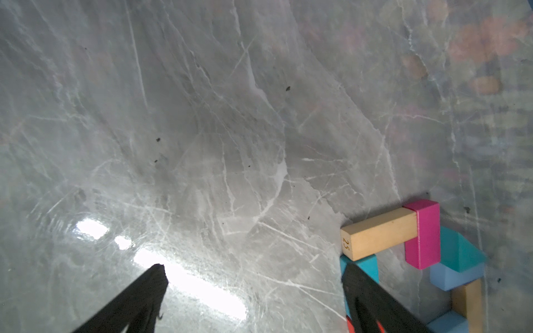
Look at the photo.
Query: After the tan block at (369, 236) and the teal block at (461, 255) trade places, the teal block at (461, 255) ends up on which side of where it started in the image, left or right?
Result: left
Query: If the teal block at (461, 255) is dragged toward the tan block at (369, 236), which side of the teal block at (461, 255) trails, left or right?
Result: right
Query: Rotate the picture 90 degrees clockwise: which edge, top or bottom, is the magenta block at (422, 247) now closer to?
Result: bottom
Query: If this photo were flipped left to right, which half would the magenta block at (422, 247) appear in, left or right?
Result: left
